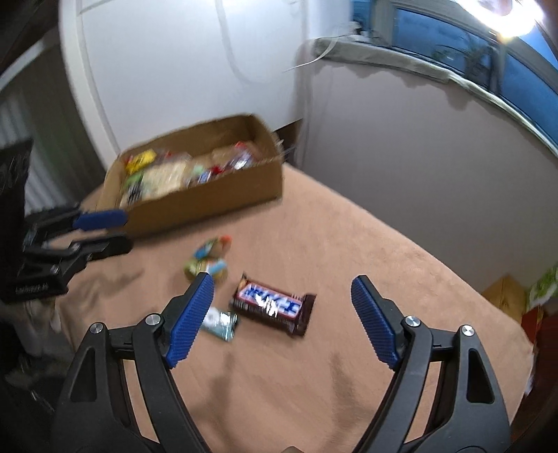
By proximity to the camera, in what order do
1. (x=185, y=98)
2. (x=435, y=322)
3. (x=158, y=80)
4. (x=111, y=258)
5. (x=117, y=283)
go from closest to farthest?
(x=435, y=322)
(x=117, y=283)
(x=111, y=258)
(x=158, y=80)
(x=185, y=98)

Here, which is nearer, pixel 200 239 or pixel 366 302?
pixel 366 302

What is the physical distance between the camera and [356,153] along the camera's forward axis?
26.51 inches

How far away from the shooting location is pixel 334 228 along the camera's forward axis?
254 millimetres

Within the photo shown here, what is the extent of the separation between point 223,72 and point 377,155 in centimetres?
51.5

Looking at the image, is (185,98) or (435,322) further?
(185,98)

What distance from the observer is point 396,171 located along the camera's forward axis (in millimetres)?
597

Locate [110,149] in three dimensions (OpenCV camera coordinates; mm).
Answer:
(-358, -151, 329)

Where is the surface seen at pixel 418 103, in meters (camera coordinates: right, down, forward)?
(0.366, -0.312, 0.419)

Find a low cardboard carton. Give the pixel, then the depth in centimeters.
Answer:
(203, 204), 24.4 centimeters

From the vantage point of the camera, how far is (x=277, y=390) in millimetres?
143

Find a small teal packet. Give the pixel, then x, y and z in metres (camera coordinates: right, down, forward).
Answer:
(221, 322), at (-0.055, 0.095, 0.182)

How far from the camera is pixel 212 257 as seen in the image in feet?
0.698

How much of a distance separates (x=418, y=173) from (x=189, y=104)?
652 mm

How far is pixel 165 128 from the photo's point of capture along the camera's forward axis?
1.361 feet

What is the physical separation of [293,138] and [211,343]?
81.2 centimetres

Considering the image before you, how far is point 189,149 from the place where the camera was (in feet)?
1.137

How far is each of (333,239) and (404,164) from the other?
0.486 meters

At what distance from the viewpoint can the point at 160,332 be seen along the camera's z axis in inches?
2.60
